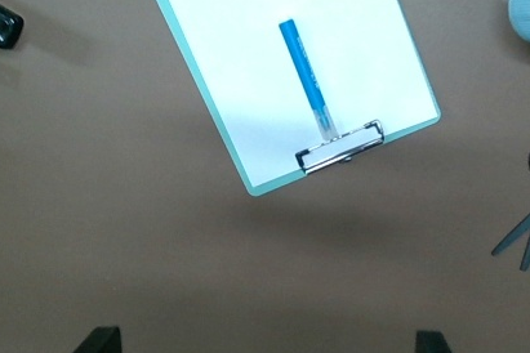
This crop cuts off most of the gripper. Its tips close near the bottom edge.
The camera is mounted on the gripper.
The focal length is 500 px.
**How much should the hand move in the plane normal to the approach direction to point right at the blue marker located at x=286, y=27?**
0.2in left, 6.1in up

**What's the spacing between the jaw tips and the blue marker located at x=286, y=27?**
15.2in

